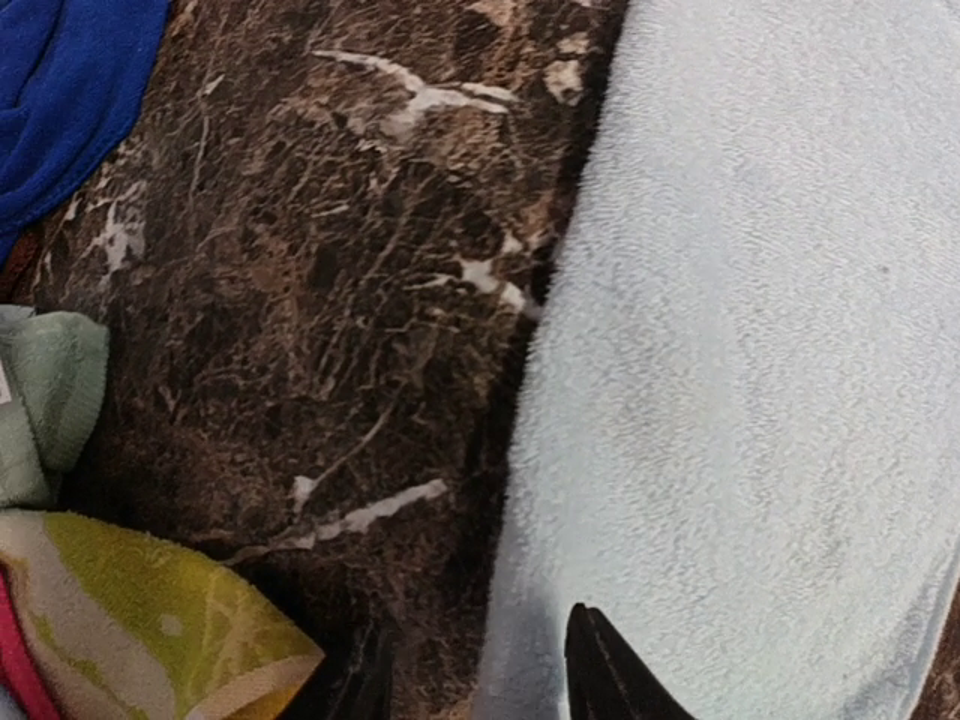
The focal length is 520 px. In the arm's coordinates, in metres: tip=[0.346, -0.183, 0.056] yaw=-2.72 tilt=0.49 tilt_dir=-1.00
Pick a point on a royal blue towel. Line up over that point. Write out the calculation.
Royal blue towel: at (78, 59)
Where the gripper would land: (490, 570)
Error right in the picture: about -0.144 m
Error up in the picture: about 0.172 m
Picture right, in the arm's axes = (cos(yaw), sin(yaw)) = (cos(-2.72), sin(-2.72)) = (-0.912, -0.409)
Picture up, in the arm's axes = (-sin(yaw), cos(yaw)) = (0.409, -0.912)
Move = error right * picture right + error up * picture up = -0.144 * (-0.912, -0.409) + 0.172 * (0.409, -0.912) = (0.202, -0.098) m
Target = tip + move = (0.346, -0.183) + (0.202, -0.098) = (0.548, -0.281) m
Length of the move = sqrt(0.202^2 + (-0.098)^2) = 0.225 m
Lined up to begin with (within 0.02 m)? 0.225 >= 0.02, so no
